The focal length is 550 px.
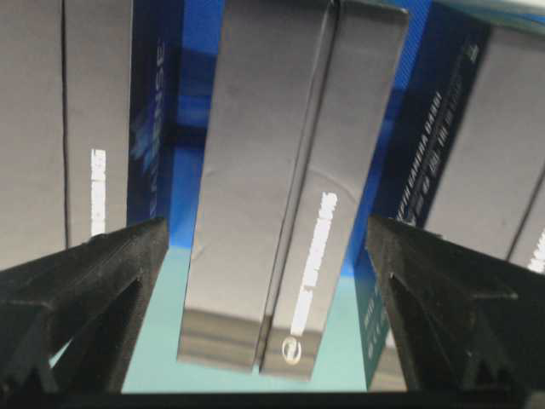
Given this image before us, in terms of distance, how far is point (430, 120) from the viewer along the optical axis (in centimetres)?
20.5

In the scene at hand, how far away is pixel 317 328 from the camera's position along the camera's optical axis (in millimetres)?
209

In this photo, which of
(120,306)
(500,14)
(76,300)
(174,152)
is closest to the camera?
(76,300)

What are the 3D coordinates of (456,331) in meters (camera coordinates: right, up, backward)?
(0.035, -0.022, -0.105)

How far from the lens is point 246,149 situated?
0.181m

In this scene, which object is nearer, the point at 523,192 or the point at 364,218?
the point at 523,192

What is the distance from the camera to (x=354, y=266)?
29.6 cm

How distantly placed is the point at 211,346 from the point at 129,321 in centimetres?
8.6

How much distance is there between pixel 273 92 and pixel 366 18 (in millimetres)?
35

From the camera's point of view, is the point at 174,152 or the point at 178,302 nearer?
the point at 174,152

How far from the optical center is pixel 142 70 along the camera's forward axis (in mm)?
189

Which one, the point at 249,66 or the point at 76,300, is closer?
the point at 76,300

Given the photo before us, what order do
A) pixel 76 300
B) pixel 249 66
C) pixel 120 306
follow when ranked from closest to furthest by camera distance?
pixel 76 300, pixel 120 306, pixel 249 66

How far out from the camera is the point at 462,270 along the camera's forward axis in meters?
0.103

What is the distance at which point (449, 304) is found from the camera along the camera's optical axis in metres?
0.104

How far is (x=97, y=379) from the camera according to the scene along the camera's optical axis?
118 mm

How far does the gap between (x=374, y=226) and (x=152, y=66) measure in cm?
10.4

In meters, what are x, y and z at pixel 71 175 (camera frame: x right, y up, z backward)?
(-0.068, 0.013, -0.189)

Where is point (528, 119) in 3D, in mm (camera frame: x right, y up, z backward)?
(79, 28, -170)

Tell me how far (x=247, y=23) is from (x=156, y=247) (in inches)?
2.78

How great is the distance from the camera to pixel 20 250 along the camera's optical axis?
0.663ft

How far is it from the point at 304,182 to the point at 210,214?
0.035m
